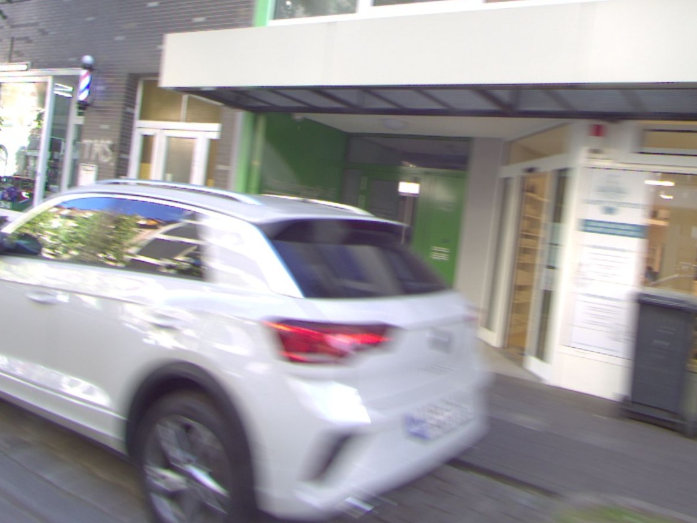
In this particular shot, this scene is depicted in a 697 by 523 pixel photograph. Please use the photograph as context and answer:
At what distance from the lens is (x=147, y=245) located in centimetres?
354

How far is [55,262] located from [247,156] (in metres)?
5.10

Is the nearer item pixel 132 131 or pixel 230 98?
pixel 230 98

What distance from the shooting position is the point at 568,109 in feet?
18.1

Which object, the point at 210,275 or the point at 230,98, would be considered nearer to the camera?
the point at 210,275

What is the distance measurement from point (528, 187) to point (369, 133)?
8.30 feet

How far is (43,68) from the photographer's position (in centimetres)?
1144

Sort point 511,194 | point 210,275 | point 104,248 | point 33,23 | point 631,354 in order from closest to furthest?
point 210,275 < point 104,248 < point 631,354 < point 511,194 < point 33,23

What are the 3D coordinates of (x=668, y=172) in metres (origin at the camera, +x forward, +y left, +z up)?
(5.39, -2.94, 0.78)

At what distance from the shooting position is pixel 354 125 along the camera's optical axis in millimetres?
8887

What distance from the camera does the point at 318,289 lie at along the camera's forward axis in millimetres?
2685

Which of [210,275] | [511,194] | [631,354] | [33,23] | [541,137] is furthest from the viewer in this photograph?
[33,23]

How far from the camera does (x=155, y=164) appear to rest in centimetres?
998

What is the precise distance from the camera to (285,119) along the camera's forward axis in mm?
8531

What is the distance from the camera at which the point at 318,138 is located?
9177mm

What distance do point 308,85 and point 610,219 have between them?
317 centimetres

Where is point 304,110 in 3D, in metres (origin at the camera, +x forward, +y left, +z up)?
(7.59, 0.53, 1.79)

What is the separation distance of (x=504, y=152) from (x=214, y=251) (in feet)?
19.9

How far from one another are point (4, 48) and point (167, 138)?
4.95 meters

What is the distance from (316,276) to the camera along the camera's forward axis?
2715mm

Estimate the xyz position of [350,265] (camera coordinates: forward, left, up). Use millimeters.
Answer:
(2867, -14, -15)

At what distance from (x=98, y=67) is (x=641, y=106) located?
342 inches

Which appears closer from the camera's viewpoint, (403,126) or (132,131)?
(403,126)
